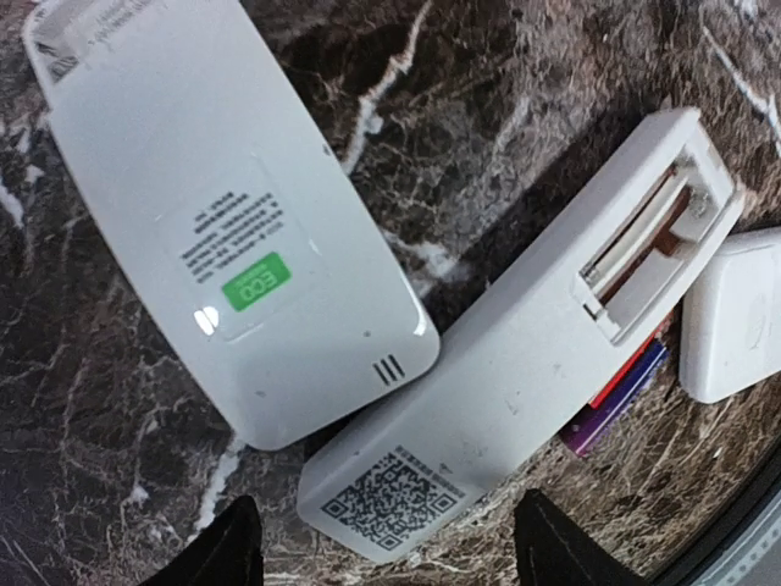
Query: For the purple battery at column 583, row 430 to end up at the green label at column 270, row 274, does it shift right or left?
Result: Left
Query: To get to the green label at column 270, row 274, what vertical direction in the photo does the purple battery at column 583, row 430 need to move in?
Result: Up
